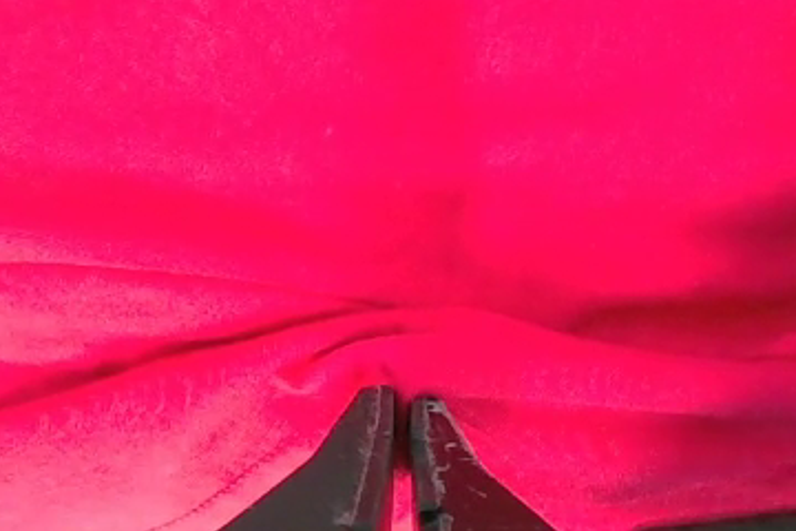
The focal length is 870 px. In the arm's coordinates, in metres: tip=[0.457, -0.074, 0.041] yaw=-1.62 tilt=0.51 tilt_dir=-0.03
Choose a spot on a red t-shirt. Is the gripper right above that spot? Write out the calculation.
Red t-shirt: pixel (365, 164)
Spot straight below the gripper: (403, 409)
Offset right in the picture: about -0.008 m
Offset up in the picture: about 0.040 m
Picture right, in the arm's axes = (cos(yaw), sin(yaw)) = (cos(-1.62), sin(-1.62)) = (-0.049, -0.999)
Picture up, in the arm's axes = (-sin(yaw), cos(yaw)) = (0.999, -0.049)
Move = offset right * picture right + offset up * picture up = -0.008 * (-0.049, -0.999) + 0.040 * (0.999, -0.049) = (0.040, 0.006) m
Goal = tip + move = (0.457, -0.074) + (0.040, 0.006) = (0.497, -0.068) m
Distance to move = sqrt(0.040^2 + 0.006^2) = 0.040 m
Lined up (within 0.02 m)? 0.040 >= 0.02, so no
